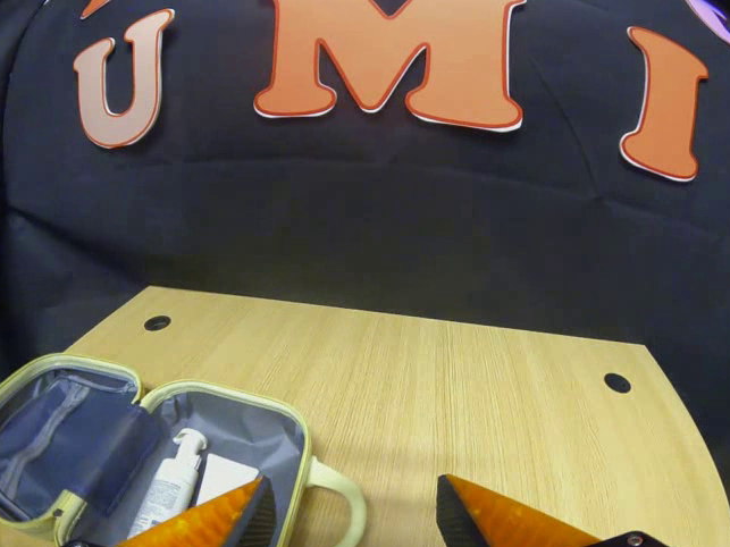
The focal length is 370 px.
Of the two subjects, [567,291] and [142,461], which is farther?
[567,291]

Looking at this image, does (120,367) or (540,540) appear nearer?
(540,540)

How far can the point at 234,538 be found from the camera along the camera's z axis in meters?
0.081

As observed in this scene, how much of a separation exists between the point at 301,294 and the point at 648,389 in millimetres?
692

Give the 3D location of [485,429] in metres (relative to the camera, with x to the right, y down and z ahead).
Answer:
(0.164, 0.229, 0.424)

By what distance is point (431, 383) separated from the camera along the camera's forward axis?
0.511 m

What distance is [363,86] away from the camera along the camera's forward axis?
0.439 metres

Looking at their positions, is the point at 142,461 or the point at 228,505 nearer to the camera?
the point at 228,505

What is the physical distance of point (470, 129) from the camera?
1.475 ft

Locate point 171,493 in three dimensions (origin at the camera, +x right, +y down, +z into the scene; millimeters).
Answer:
(-191, 236, 258)

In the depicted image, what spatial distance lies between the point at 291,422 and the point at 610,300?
22.33 inches

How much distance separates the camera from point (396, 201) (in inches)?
21.02

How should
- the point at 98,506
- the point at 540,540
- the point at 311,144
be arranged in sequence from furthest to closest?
the point at 311,144 → the point at 98,506 → the point at 540,540

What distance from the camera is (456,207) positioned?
1.705 feet

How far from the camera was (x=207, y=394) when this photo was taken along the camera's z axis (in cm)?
39.0

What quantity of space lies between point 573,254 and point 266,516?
22.52 inches

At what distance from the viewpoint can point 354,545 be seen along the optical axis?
0.259 metres

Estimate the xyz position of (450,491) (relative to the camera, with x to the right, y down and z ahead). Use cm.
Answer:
(3.7, 10.1, 12.3)

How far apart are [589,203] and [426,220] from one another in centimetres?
25.7

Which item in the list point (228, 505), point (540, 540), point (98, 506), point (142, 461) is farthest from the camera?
point (142, 461)

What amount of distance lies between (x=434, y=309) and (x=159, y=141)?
1.951 feet

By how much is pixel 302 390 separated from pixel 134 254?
1.711ft

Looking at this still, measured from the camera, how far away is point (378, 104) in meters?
0.452
